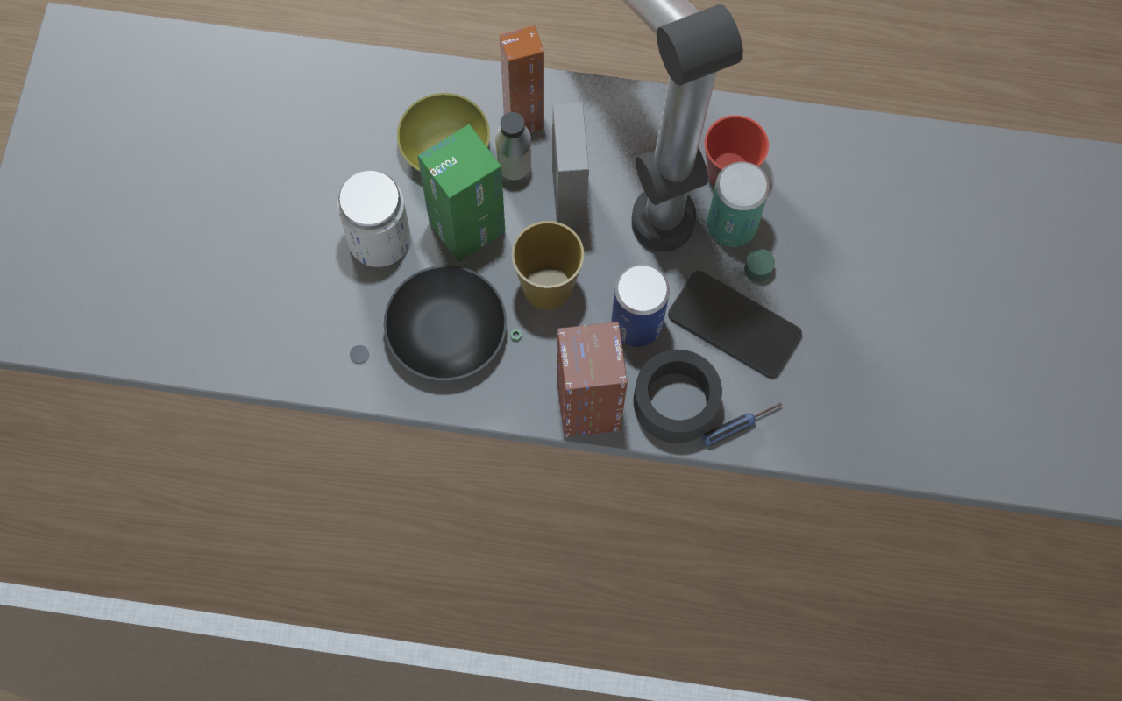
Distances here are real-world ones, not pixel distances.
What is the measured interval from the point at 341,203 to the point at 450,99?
0.25 meters

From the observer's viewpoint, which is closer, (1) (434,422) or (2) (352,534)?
(1) (434,422)

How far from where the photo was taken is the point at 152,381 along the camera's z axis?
1977mm

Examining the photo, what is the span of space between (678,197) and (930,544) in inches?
45.56

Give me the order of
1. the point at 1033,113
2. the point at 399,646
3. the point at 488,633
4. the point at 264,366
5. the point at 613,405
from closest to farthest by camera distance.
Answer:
the point at 399,646 < the point at 613,405 < the point at 264,366 < the point at 488,633 < the point at 1033,113

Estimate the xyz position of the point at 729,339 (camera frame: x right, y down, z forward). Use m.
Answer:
(0.213, -0.014, 1.994)

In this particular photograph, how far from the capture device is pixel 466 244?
2.00 meters

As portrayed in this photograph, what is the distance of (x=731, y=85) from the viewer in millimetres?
3117

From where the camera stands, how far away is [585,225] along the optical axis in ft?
6.68

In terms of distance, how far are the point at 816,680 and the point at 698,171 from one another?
3.907 feet

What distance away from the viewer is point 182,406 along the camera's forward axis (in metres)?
2.89

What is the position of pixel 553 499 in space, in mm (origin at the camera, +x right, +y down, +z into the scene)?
(-13, 268, 2836)

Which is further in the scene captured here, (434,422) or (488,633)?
(488,633)

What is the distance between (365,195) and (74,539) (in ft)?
3.94

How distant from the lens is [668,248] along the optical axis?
2028mm

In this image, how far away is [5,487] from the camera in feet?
9.30

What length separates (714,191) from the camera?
6.419ft
